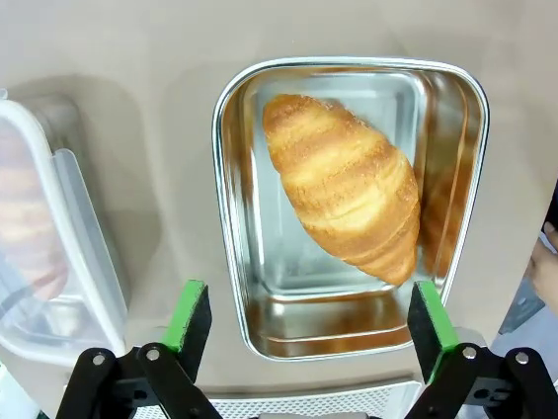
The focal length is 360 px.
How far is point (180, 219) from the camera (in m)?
0.225
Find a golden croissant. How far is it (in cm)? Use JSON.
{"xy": [343, 182], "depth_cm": 17.3}
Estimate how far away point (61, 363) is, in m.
0.198
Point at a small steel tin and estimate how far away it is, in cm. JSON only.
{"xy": [229, 192], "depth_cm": 16.6}
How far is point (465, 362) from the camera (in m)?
0.083
